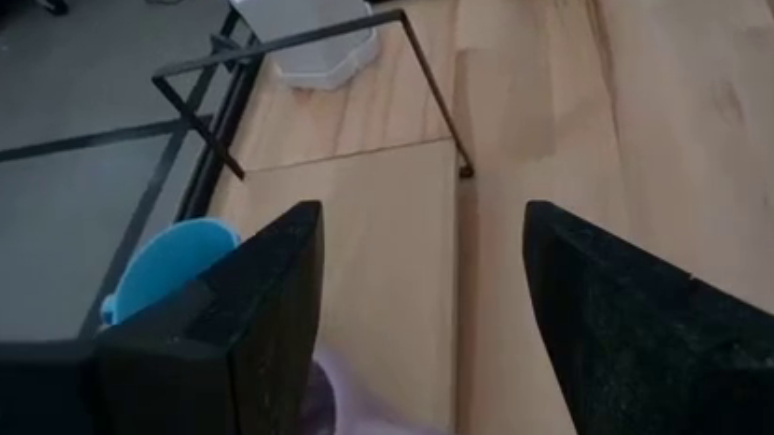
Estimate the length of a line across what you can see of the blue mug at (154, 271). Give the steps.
True size ≈ 9.7 cm
Edges: (101, 309), (223, 223)
Size in the image = √((223 - 101)² + (309 - 223)²) = 149 px
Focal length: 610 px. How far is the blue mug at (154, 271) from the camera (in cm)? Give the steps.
Depth = focal length × true size / size in the image = 610 × 9.7 / 149 = 39.7 cm
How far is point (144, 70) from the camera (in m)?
2.742
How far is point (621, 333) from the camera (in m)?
0.073
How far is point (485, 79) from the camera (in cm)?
58.7
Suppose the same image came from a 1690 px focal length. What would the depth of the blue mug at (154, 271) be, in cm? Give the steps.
Depth = focal length × true size / size in the image = 1690 × 9.7 / 149 = 110.0 cm
